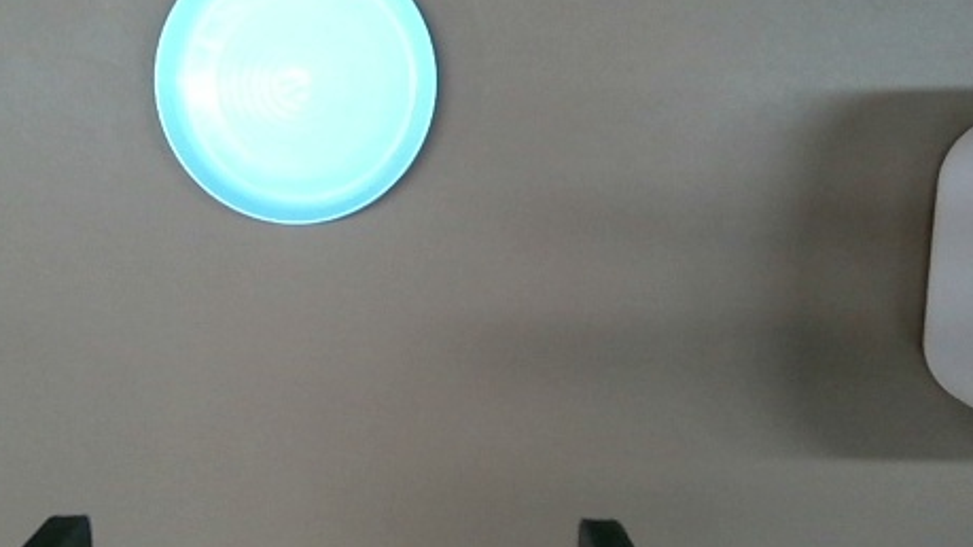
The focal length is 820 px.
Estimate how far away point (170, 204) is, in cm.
56.9
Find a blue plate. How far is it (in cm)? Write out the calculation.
Pixel: (297, 56)
Endpoints: (155, 80), (435, 80)
Apparent size = 435 - 155 = 280 px
Actual size: about 18.6 cm
Depth = focal length * actual size / apparent size = 820 * 18.6 / 280 = 54.5 cm
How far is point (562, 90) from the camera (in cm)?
55.0
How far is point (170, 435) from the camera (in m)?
0.592
